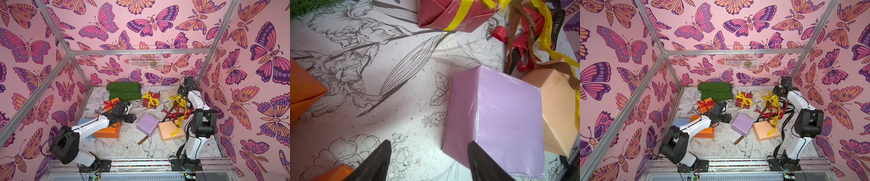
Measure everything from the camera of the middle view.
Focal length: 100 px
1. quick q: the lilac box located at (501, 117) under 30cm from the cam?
yep
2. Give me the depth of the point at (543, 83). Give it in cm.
19.9cm
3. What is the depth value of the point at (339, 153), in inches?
5.6in
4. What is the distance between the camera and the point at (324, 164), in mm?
136mm
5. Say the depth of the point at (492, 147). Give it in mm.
129mm
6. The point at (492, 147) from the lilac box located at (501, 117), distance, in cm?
4.0cm
